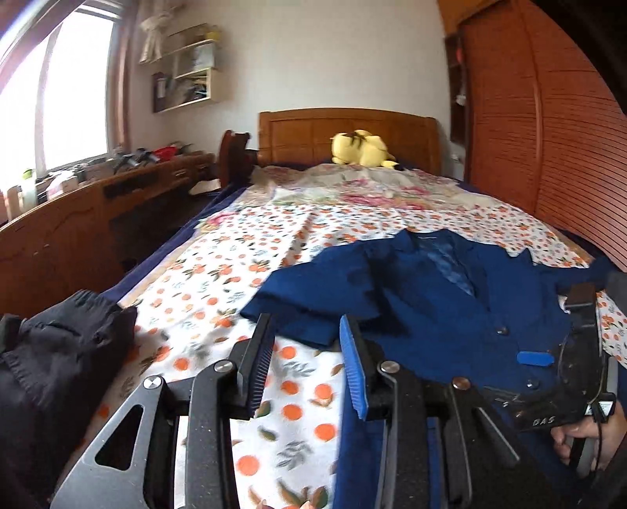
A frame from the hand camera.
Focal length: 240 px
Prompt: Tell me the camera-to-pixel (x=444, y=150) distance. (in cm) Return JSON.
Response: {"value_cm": 164.1}

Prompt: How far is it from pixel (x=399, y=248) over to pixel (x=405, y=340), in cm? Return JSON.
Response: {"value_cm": 29.1}

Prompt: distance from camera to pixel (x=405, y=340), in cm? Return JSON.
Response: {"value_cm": 27.2}

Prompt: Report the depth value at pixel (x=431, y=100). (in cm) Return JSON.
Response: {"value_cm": 146.2}

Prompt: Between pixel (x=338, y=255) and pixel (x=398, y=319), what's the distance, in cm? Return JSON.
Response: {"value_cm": 15.9}

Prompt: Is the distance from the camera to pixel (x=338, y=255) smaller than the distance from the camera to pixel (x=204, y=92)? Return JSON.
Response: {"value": true}

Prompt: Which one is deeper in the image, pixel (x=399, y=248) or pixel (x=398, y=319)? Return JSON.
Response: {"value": "pixel (x=399, y=248)"}

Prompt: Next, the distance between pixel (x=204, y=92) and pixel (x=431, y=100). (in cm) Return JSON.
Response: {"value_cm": 181.3}

